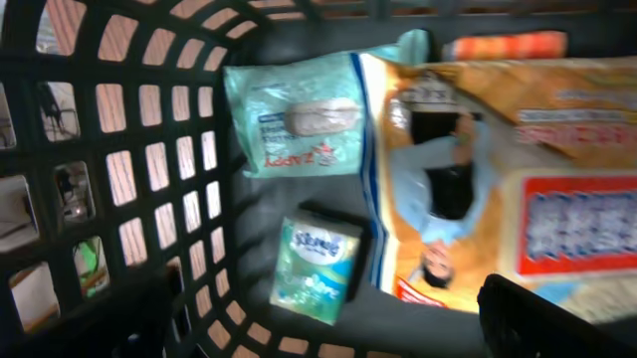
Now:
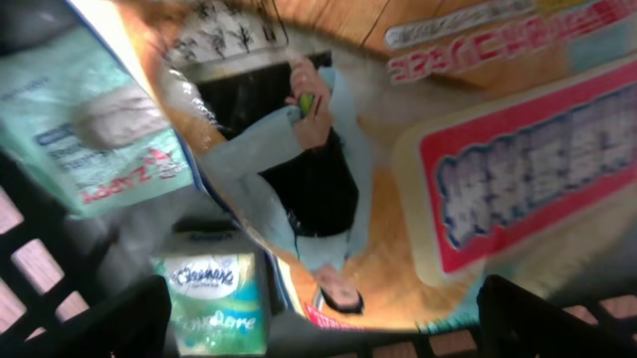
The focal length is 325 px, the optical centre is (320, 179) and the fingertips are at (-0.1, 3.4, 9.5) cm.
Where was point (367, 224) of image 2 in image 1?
[477, 220]
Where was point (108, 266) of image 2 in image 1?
[244, 218]
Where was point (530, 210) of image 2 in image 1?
[592, 253]
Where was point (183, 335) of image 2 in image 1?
[280, 285]
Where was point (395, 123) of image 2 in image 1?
[510, 164]
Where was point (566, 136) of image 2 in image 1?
[631, 209]
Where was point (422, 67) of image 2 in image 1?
[535, 136]
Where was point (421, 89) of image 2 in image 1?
[532, 149]
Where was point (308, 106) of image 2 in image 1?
[462, 140]
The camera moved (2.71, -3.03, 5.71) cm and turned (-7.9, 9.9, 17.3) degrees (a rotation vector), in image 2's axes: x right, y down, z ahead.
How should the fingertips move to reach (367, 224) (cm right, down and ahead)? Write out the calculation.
Match in image 1: (477, 220)
Lens distortion: small
Corrected for the turn = (477, 220) rotated by (7.9, -9.9, -17.3) degrees = (411, 137)
Parallax in y = 137 − 224 = -87 px
Pixels from centre = 137 − 179 = -42 px
Depth = (focal length × move down − pixels from centre × move ahead) / parallax = (325 × (-3.03) − (-42) × 5.71) / (-87) = (-984.75 − (-239.82)) / (-87) = -744.93 / (-87) = 8.6 cm
Right of the camera = (x − centre x) × depth / focal length = (367 − 320) × 8.6 / 325 = 1.2 cm
Down from the camera = (y − centre y) × depth / focal length = (224 − 179) × 8.6 / 325 = 1.2 cm
From the fingertips = (right, down, depth) − fingertips = (1.2, 1.2, 8.6) − (-0.1, 3.4, 9.5) = (1.3, -2.2, -0.9) cm
Between the fingers? no
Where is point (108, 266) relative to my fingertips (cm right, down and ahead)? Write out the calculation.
Match in image 1: (244, 218)
Lens distortion: small
Corrected for the turn = (244, 218) rotated by (7.9, -9.9, -17.3) degrees = (193, 205)
Parallax in x = 193 − 108 = 85 px
Pixels from centre = 193 − 320 = -127 px
Depth = (focal length × move right − pixels from centre × move ahead) / parallax = (325 × 2.71 − (-127) × 5.71) / 85 = (880.75 − (-725.17)) / 85 = 1605.92 / 85 = 18.9 cm
Right of the camera ≈ -12.5 cm
Down from the camera ≈ 5.1 cm
From the fingertips = (right, down, depth) − fingertips = (-12.5, 5.1, 18.9) − (-0.1, 3.4, 9.5) = (-12.4, 1.7, 9.4) cm
Between the fingers? no
